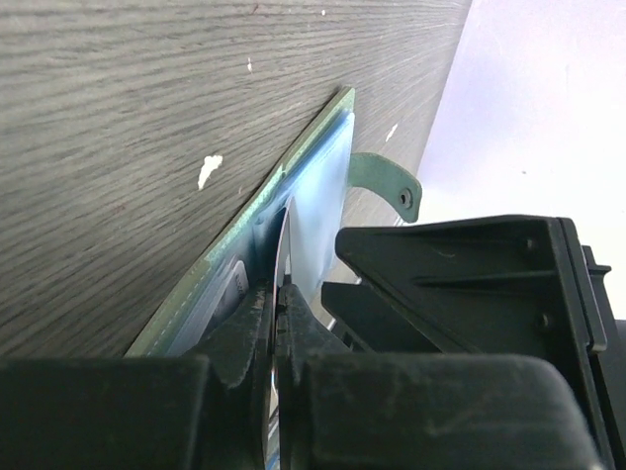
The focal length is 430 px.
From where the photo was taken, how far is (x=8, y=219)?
0.06 m

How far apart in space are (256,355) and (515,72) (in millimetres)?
563

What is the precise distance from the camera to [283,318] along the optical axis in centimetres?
10.5

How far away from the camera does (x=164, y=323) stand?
0.10 metres

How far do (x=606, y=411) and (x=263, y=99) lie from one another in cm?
14.3

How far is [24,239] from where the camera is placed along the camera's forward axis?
0.199ft

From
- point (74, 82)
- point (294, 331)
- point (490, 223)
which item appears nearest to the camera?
point (74, 82)

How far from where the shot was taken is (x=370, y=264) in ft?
0.56

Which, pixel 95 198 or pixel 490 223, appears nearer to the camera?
pixel 95 198

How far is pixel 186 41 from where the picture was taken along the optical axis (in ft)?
0.26

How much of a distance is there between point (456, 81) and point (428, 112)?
10.3 cm

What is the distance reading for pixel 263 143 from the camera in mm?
125

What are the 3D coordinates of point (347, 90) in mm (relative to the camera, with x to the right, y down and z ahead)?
(14, -59, 175)

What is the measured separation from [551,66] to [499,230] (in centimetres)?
45.2

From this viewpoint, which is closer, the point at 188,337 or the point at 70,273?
the point at 70,273

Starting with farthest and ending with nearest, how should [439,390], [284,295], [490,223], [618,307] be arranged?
[618,307]
[490,223]
[284,295]
[439,390]

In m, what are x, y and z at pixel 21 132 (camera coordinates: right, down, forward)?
(-0.040, -0.014, 0.055)

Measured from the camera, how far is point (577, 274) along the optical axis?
153 millimetres

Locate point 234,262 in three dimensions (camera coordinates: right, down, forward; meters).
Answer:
(-0.024, 0.008, 0.127)

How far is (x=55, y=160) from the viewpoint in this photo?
61mm

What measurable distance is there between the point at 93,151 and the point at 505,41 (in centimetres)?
56.8
